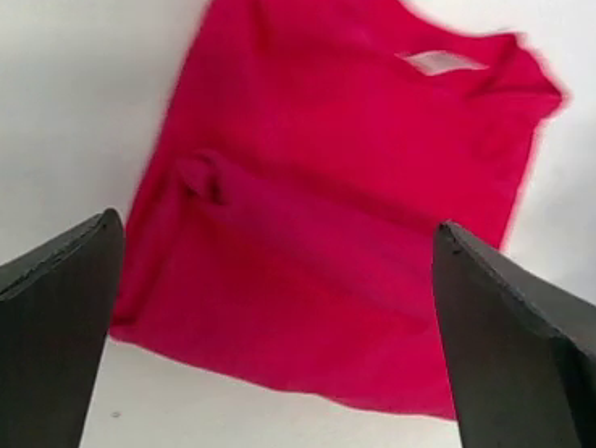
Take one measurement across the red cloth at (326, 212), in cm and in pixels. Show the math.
Physical size ~ 21.0 cm
Edge pixels: (267, 385), (399, 1)
Size in the image = sqrt((399 - 267)**2 + (385 - 1)**2) = 406 px
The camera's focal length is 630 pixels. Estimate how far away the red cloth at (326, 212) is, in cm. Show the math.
Depth = focal length * physical size / size in the image = 630 * 21.0 / 406 = 32.6 cm
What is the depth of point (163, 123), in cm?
28.6
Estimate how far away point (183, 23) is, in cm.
28.8
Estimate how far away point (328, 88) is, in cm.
32.8
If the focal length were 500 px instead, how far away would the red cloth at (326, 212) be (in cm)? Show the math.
Depth = focal length * physical size / size in the image = 500 * 21.0 / 406 = 25.9 cm
